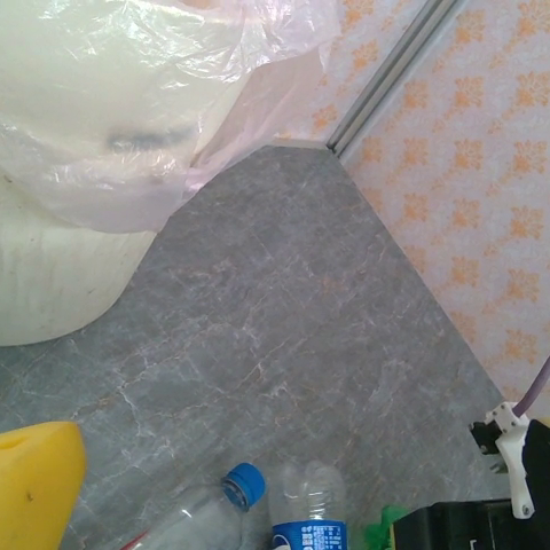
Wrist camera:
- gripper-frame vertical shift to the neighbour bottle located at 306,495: down by 9.9 in
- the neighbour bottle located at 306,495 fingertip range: 12.3 in
